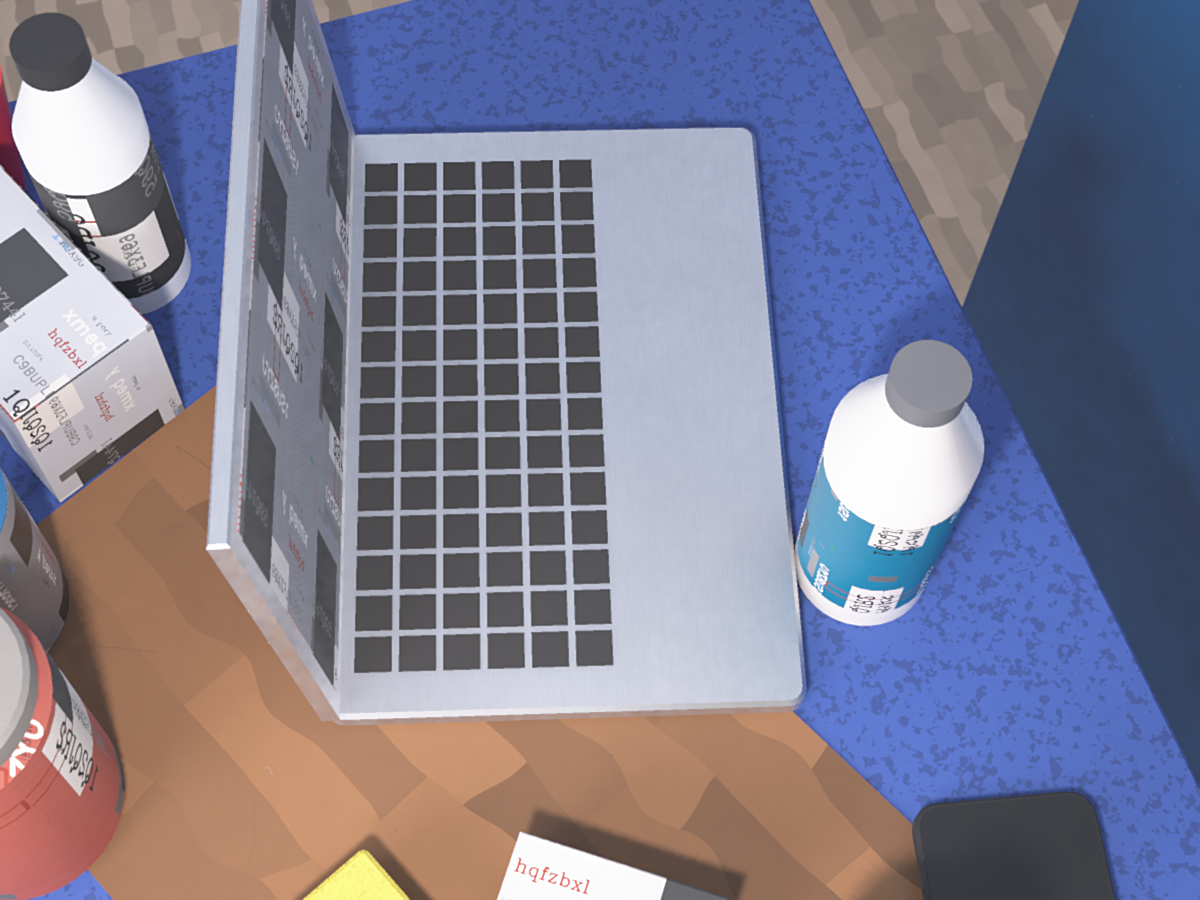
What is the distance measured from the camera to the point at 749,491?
827 millimetres

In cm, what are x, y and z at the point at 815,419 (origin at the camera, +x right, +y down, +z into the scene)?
(10.1, -1.4, 86.0)

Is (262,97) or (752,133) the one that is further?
(752,133)

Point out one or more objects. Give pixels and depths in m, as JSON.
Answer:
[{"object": "bottle", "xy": [889, 486], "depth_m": 0.700}]

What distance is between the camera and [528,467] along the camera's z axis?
82.9cm

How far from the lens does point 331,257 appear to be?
0.825 meters

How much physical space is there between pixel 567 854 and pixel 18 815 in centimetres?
20.6

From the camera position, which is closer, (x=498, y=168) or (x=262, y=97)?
(x=262, y=97)

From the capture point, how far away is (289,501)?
0.705 meters

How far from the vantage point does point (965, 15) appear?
2016 millimetres

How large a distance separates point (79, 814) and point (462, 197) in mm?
348

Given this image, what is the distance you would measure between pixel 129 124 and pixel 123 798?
283 mm

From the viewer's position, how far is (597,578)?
2.644 ft

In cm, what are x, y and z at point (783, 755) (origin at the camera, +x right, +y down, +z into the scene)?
(7.8, 13.1, 78.5)

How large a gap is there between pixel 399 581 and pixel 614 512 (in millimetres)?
100

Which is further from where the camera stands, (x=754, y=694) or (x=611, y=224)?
(x=611, y=224)

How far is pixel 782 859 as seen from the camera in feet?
2.511

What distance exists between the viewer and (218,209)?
905mm
